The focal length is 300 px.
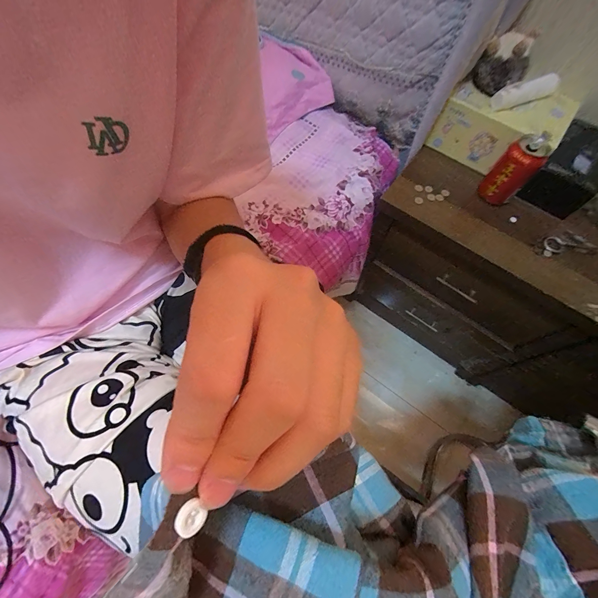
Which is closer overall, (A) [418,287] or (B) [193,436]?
(B) [193,436]

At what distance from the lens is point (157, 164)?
0.24 meters

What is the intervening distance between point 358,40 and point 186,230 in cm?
54.1

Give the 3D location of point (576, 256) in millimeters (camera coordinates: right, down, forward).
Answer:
(497, -76, 543)

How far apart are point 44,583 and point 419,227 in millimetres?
767

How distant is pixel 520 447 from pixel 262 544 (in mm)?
324

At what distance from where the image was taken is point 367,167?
609mm

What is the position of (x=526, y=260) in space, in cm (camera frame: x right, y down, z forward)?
(40.1, -6.7, 53.5)

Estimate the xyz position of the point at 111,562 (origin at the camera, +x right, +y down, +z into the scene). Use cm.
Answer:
(-28.5, 40.2, 46.1)

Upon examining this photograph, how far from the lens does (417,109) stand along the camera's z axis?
1.945 feet

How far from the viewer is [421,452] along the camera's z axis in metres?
0.88

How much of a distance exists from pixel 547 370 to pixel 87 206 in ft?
2.82

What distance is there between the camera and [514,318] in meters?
0.63

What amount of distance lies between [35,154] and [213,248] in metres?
0.12

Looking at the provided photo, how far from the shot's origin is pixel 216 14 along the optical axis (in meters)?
0.19

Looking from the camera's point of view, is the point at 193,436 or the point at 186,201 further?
the point at 186,201

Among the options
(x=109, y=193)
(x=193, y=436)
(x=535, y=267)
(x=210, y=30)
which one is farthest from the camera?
(x=535, y=267)

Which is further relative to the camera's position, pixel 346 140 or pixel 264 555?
pixel 346 140

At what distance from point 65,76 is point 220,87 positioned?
103 mm

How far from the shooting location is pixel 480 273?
0.59 metres

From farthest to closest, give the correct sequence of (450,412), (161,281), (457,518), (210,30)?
1. (450,412)
2. (161,281)
3. (457,518)
4. (210,30)

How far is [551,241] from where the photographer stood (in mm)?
535

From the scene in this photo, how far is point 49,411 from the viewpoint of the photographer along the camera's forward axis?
28.1 cm
